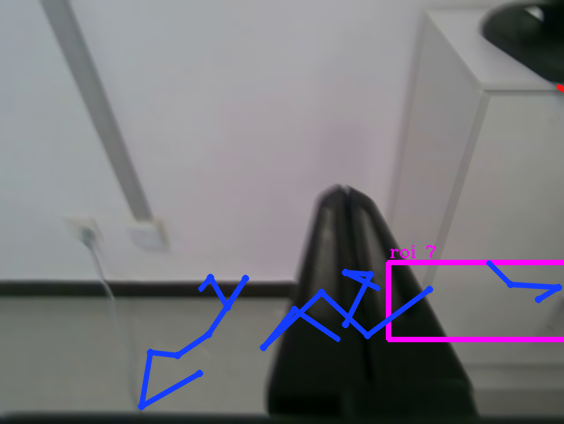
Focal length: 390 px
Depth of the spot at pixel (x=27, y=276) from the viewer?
Depth: 97.9 centimetres.
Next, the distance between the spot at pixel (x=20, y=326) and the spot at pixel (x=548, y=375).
My estimate is 129.1 centimetres.
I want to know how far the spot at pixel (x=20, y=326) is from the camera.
98.5 centimetres.
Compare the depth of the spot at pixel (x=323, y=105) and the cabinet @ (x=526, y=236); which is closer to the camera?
The cabinet @ (x=526, y=236), it seems.
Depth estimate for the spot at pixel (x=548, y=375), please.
The camera is 84.4 centimetres from the spot at pixel (x=548, y=375).
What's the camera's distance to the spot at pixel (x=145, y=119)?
That's 68.8 centimetres.
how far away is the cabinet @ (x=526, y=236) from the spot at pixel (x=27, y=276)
Just about 108.1 centimetres.
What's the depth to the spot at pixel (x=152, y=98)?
The depth is 66.2 centimetres.
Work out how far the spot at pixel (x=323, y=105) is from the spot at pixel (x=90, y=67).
It comes to 37.8 centimetres.
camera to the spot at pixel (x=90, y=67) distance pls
Roughly 63.0 centimetres.
